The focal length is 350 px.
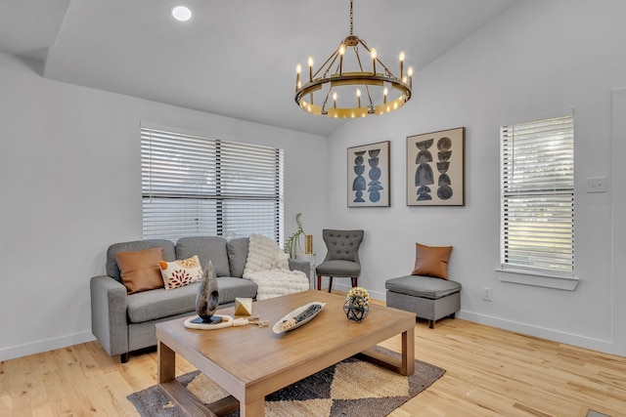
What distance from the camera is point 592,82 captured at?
3070mm

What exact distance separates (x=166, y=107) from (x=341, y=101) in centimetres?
212

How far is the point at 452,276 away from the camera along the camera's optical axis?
400 cm

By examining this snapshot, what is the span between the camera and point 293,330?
219 centimetres

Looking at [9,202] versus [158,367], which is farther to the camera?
[9,202]

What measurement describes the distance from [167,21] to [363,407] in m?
3.23

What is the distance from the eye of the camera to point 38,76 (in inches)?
121

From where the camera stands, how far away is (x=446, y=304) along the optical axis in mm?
3670

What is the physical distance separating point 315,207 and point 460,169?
87.7 inches

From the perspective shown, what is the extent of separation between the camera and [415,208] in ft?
14.3

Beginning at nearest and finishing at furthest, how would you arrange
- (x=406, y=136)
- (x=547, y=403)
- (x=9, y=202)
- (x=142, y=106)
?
1. (x=547, y=403)
2. (x=9, y=202)
3. (x=142, y=106)
4. (x=406, y=136)

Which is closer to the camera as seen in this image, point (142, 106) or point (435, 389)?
point (435, 389)

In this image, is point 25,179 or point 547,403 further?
point 25,179

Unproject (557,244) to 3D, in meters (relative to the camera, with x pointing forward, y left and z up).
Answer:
(3.30, -2.32, -0.34)

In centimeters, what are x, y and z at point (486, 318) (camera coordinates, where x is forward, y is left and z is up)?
(371, -186, -118)

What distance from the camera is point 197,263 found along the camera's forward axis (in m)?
3.55

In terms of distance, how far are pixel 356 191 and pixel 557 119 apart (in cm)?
252

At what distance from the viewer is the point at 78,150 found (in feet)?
10.7

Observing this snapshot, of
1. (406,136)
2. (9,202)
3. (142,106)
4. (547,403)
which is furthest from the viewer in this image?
(406,136)

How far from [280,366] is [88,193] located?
2.71m

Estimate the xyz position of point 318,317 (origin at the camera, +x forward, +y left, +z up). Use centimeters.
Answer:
(246, -4, -78)

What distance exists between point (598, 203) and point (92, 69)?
4645 mm

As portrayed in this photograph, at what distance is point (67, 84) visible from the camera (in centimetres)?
321
